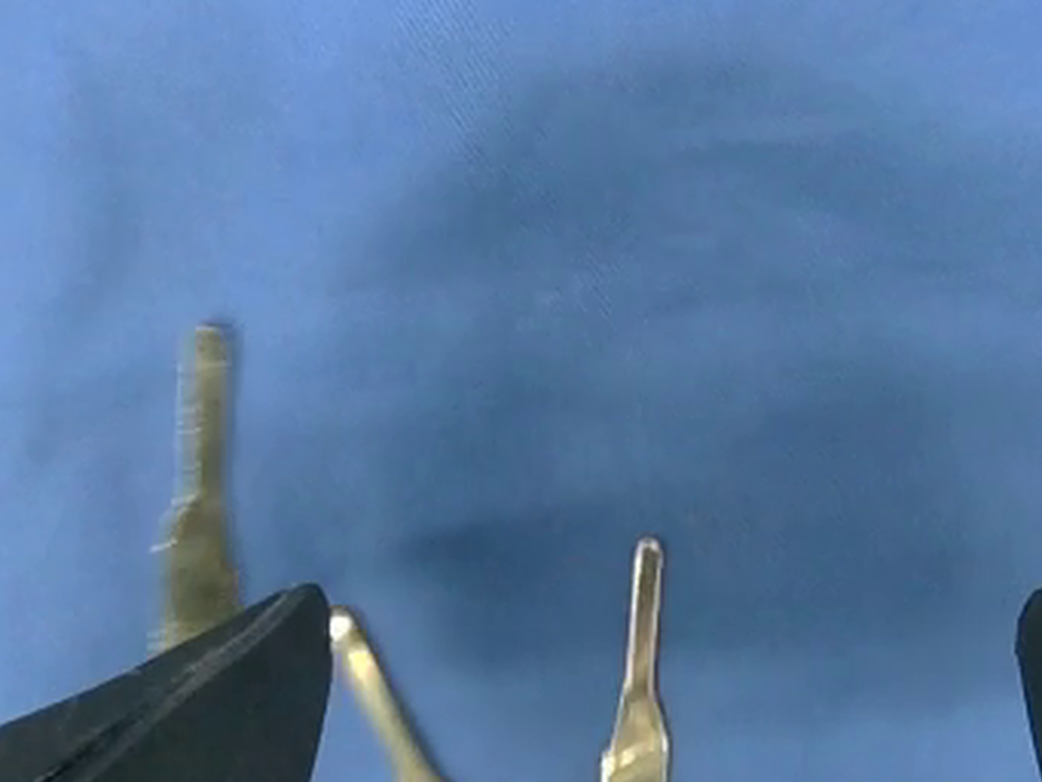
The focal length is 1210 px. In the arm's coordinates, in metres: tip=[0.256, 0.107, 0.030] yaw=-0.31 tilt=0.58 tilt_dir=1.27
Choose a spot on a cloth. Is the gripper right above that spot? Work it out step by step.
Cloth: at (906, 93)
Going straight down, the gripper lands at: (675, 570)
Error right in the picture ≈ 0.028 m
Error up in the picture ≈ 0.063 m
Picture right, in the arm's axes = (cos(yaw), sin(yaw)) = (cos(-0.31), sin(-0.31)) = (0.952, -0.305)
Picture up, in the arm's axes = (-sin(yaw), cos(yaw)) = (0.305, 0.952)
Move = error right × picture right + error up × picture up = 0.028 × (0.952, -0.305) + 0.063 × (0.305, 0.952) = (0.046, 0.051) m
Target = tip + move = (0.256, 0.107) + (0.046, 0.051) = (0.302, 0.158) m
Length of the move = √(0.046² + 0.051²) = 0.069 m
Lined up (within 0.02 m)? 0.069 ≥ 0.02, so no
